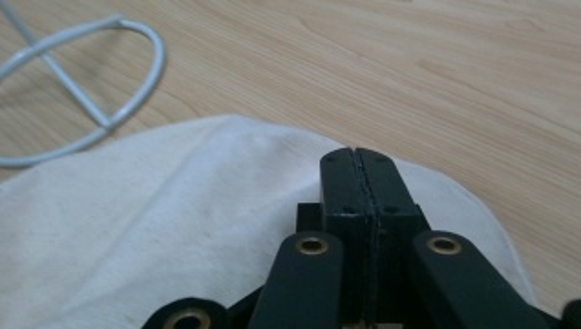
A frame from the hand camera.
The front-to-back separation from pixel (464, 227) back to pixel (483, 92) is 5.7 cm.
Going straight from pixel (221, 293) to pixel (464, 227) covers 9.0 cm.
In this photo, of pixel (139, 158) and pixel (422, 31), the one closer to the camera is pixel (139, 158).
